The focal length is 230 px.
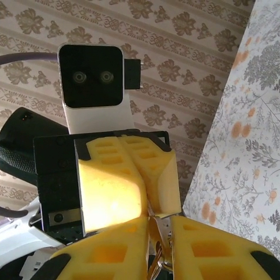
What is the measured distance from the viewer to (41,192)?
15.5cm

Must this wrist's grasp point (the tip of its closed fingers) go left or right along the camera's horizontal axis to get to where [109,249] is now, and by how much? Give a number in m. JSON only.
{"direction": "left", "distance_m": 0.018}

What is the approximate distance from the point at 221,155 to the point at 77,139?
1.473 ft

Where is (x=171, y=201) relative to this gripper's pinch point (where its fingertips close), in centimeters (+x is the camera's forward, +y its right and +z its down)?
(1.0, 0.6, -0.7)

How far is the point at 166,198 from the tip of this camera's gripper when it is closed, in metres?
0.012

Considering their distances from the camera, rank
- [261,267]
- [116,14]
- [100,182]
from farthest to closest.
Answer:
[116,14] > [100,182] > [261,267]

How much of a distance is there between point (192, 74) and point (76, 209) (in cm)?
61.6

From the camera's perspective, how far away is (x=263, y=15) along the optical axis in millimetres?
515

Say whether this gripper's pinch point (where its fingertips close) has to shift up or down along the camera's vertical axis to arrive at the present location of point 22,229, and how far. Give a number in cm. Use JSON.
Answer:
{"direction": "down", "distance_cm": 7.7}

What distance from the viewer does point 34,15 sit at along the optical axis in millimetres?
637

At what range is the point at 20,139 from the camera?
0.214 metres

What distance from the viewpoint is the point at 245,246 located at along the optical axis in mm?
63

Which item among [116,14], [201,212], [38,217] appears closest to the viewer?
[38,217]

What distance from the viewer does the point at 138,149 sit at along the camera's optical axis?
0.126 meters

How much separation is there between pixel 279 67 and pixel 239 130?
14.4 centimetres

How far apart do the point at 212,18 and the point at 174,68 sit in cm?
18.6

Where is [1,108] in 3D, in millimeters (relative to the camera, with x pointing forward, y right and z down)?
(673, -393, -90)

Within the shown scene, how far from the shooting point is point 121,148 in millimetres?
125

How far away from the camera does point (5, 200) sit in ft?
2.355

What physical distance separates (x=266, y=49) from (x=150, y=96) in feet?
1.098

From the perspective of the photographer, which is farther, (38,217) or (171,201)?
(38,217)

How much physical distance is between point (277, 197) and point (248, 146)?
0.131 meters

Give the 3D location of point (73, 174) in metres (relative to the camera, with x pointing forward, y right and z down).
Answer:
(0.159, -0.045, 0.024)

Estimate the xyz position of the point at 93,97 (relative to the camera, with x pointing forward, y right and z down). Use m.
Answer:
(0.164, -0.033, -0.030)

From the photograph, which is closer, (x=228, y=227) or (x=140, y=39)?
(x=228, y=227)

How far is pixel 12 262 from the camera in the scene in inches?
15.47

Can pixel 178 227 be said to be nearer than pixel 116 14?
Yes
